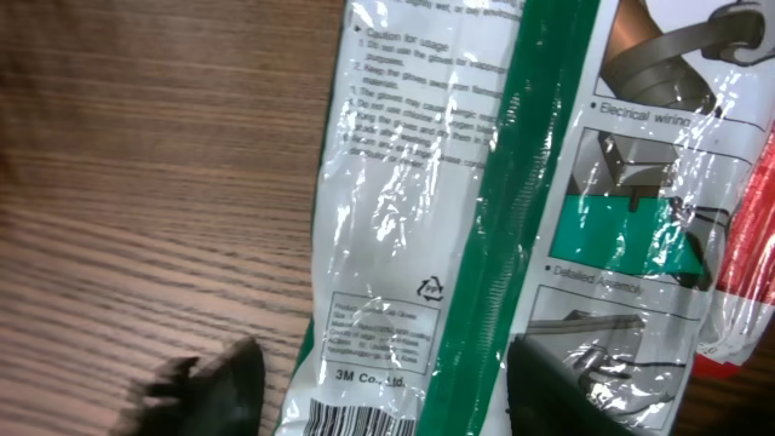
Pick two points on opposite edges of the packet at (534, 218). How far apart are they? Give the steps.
True span: about 12.3 cm
Endpoints: (314, 218), (730, 218)
Span in pixels = 730 - 314 = 416 px
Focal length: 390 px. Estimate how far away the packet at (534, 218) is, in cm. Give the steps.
Depth = focal length * true span / span in pixels = 390 * 12.3 / 416 = 11.5 cm
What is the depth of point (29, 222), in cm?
15.1
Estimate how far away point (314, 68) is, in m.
0.13
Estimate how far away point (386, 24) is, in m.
0.12
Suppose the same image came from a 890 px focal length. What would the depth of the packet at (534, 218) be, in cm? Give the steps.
Depth = focal length * true span / span in pixels = 890 * 12.3 / 416 = 26.3 cm
